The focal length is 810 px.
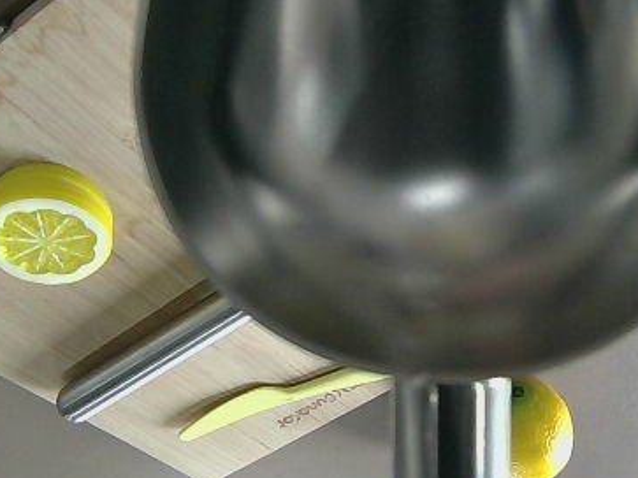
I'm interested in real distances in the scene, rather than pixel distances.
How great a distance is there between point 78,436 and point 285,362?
16.4 cm

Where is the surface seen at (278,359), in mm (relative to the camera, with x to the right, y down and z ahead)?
(-25, 75, 512)

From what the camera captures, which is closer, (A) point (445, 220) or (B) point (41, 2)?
(A) point (445, 220)

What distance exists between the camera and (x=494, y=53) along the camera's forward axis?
0.129m

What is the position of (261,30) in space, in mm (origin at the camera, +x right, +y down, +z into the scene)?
(-9, -32, 126)

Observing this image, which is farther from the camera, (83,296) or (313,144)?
(83,296)

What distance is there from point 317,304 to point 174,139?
3.3 cm

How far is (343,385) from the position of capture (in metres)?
0.528

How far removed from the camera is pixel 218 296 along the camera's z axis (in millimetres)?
452

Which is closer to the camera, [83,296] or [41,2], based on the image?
[41,2]

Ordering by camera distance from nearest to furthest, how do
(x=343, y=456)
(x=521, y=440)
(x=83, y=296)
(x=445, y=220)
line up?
(x=445, y=220), (x=83, y=296), (x=521, y=440), (x=343, y=456)

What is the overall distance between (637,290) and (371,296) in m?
0.043

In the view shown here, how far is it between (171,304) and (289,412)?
0.421 feet

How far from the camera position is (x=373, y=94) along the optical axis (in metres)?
0.123

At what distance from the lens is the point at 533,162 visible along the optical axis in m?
0.121

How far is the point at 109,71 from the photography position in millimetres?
366

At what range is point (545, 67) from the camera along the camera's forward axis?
0.129 metres

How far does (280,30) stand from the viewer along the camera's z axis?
0.125m

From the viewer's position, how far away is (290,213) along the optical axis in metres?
0.118

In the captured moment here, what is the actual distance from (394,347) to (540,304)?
2.3 cm

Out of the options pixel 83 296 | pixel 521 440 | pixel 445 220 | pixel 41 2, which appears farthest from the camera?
pixel 521 440

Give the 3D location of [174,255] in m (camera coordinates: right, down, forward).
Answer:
(-0.077, 0.009, 0.445)

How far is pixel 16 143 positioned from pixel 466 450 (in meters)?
0.329
